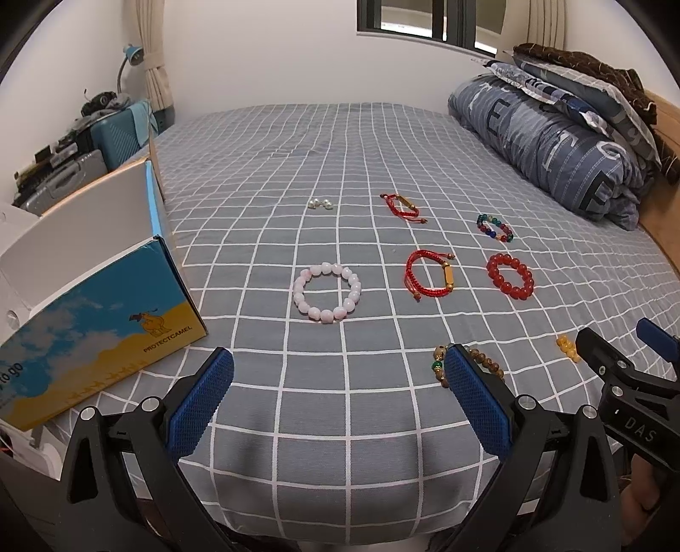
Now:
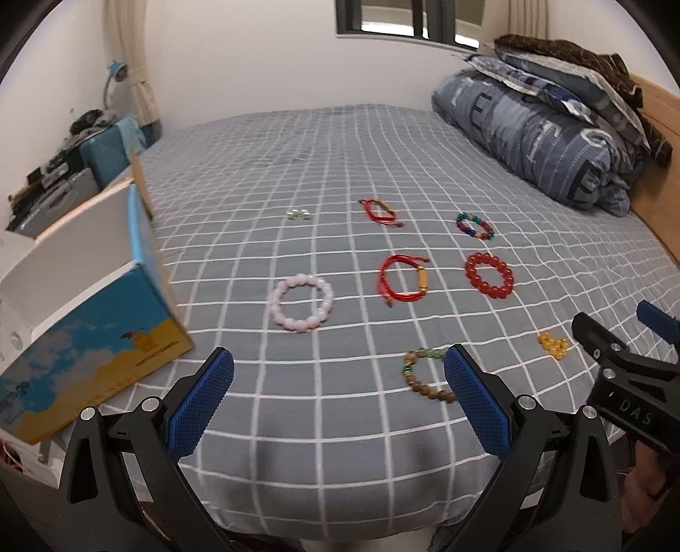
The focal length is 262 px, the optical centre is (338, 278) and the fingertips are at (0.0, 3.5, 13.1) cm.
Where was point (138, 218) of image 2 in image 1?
[155, 194]
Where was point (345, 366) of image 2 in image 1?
[374, 360]
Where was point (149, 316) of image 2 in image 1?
[163, 297]
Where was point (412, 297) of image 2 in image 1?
[439, 292]
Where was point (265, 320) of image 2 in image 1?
[288, 308]
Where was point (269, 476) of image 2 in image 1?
[290, 476]
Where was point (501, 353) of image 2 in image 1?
[523, 353]
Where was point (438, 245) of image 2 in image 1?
[461, 243]
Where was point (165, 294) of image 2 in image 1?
[180, 274]
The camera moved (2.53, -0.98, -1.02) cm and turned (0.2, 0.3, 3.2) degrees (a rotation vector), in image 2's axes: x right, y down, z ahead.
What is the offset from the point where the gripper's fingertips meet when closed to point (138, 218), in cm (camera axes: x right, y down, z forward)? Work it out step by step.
In image 1: (155, 194)
Lens distortion: too large to triangulate
Depth ≈ 21.3 cm
Right of the camera ≈ -21.2 cm
Down from the camera ≈ -6.5 cm
Offset = (right, down, depth) - fingertips = (-21.2, -6.5, 21.3) - (0.0, 3.5, 13.1) = (-21.2, -10.0, 8.2) cm
Between the fingers? no
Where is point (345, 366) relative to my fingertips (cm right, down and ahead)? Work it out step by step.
In image 1: (374, 360)
Lens distortion: small
With the camera's turn undone = (374, 360) rotated by (-0.2, -0.3, -3.2) degrees = (377, 359)
Disparity in x = 377 - 345 = 32 px
Pixels from centre = 377 - 338 = 39 px
Depth = (focal length · move right - pixels from centre · move ahead) / disparity = (262 · 2.53 - 39 · (-1.02)) / 32 = (662.86 - (-39.78)) / 32 = 702.64 / 32 = 22.0 cm
Right of the camera ≈ 0.6 cm
Down from the camera ≈ 7.7 cm
Offset = (right, down, depth) - fingertips = (0.6, 7.7, 22.0) - (0.0, 3.5, 13.1) = (0.6, 4.2, 8.9) cm
Between the fingers? no
